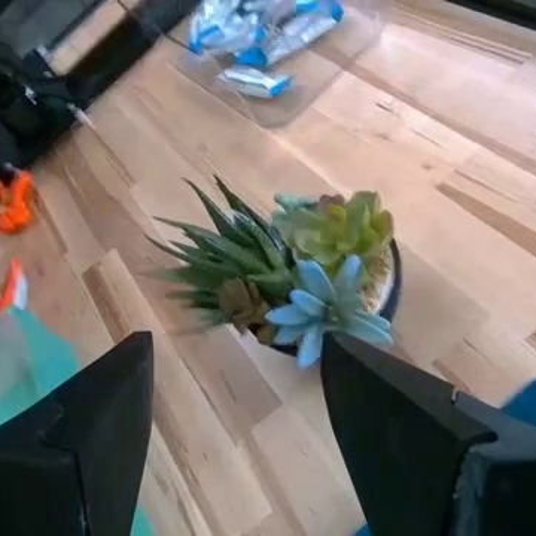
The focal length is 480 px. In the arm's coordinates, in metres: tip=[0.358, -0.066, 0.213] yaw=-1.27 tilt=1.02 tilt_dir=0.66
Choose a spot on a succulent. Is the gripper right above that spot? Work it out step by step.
Succulent: at (326, 307)
Where the gripper would land: (410, 485)
Gap right in the picture ≈ -0.008 m
Gap up in the picture ≈ 0.071 m
Picture right, in the arm's axes = (cos(yaw), sin(yaw)) = (cos(-1.27), sin(-1.27)) = (0.296, -0.955)
Picture up, in the arm's axes = (-sin(yaw), cos(yaw)) = (0.955, 0.296)
Move = gap right · picture right + gap up · picture up = -0.008 · (0.296, -0.955) + 0.071 · (0.955, 0.296) = (0.065, 0.029) m
Target = tip + move = (0.358, -0.066) + (0.065, 0.029) = (0.423, -0.037) m
Distance to move = √(0.065² + 0.029²) = 0.071 m
Lined up (within 0.02 m)? 0.071 ≥ 0.02, so no
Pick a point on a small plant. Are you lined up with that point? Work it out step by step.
Small plant: at (283, 277)
Where the gripper would land: (410, 485)
Gap right in the picture ≈ -0.029 m
Gap up in the picture ≈ 0.093 m
Picture right, in the arm's axes = (cos(yaw), sin(yaw)) = (cos(-1.27), sin(-1.27)) = (0.296, -0.955)
Picture up, in the arm's axes = (-sin(yaw), cos(yaw)) = (0.955, 0.296)
Move = gap right · picture right + gap up · picture up = -0.029 · (0.296, -0.955) + 0.093 · (0.955, 0.296) = (0.080, 0.055) m
Target = tip + move = (0.358, -0.066) + (0.080, 0.055) = (0.438, -0.011) m
Distance to move = √(0.080² + 0.055²) = 0.097 m
Lined up (within 0.02 m)? 0.097 ≥ 0.02, so no
